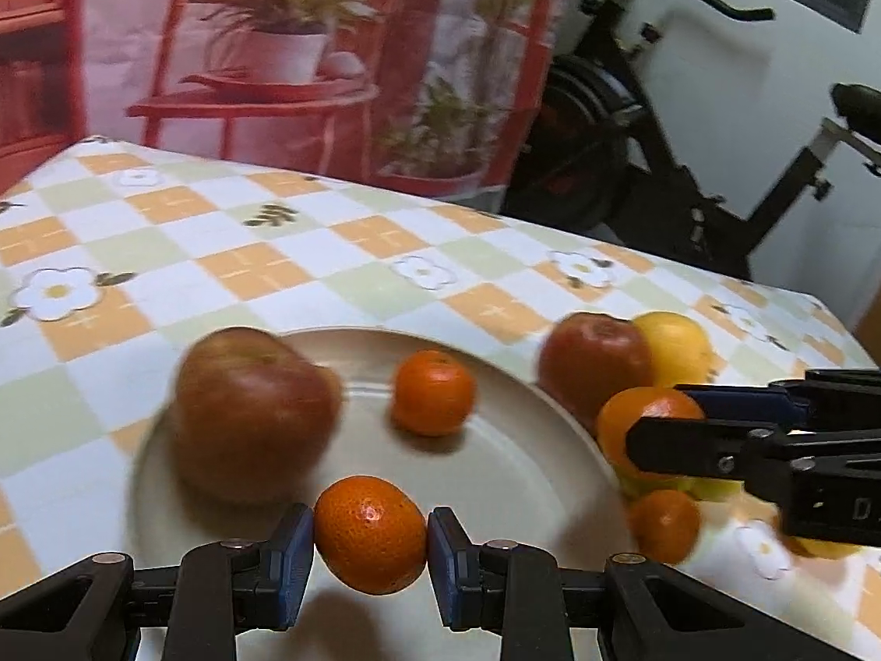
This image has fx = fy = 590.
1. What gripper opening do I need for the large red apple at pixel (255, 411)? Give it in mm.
around 59 millimetres
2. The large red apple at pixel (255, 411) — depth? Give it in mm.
around 191 millimetres
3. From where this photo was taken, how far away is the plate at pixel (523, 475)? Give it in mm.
around 262 millimetres
